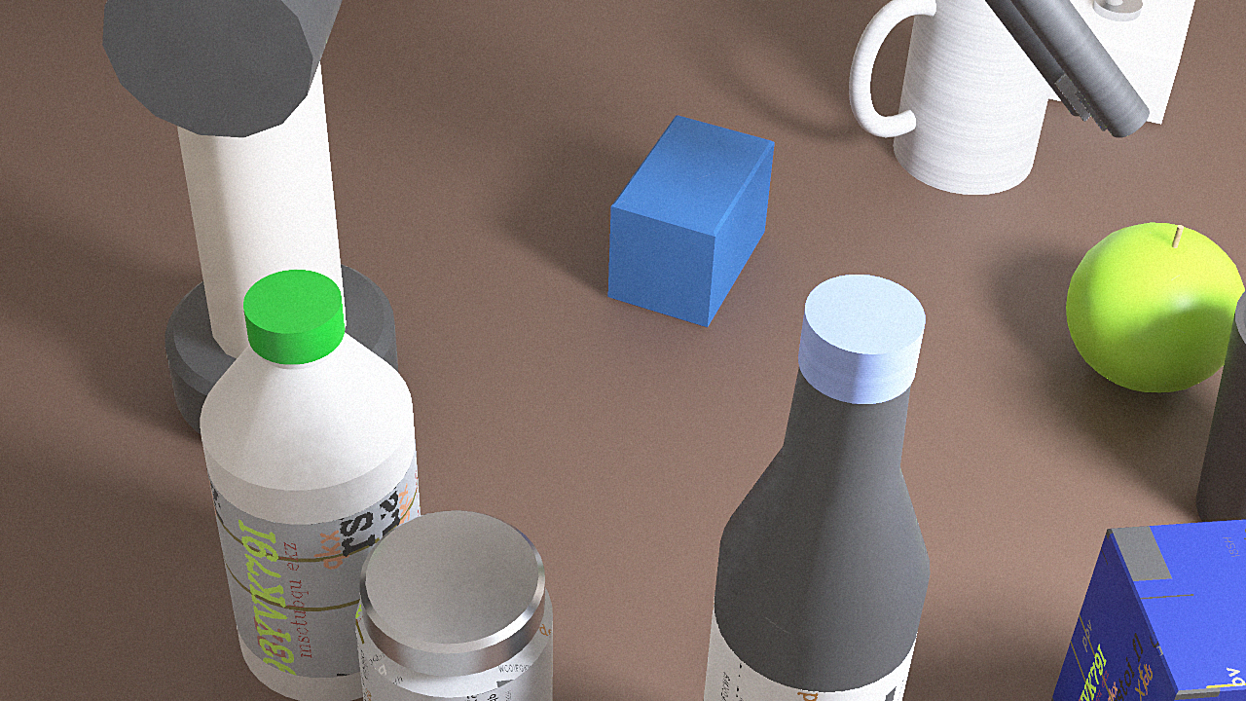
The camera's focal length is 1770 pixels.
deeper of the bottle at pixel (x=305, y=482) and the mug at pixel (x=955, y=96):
The mug.
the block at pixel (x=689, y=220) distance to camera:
74.9 centimeters.
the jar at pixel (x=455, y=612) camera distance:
52.5 centimeters.
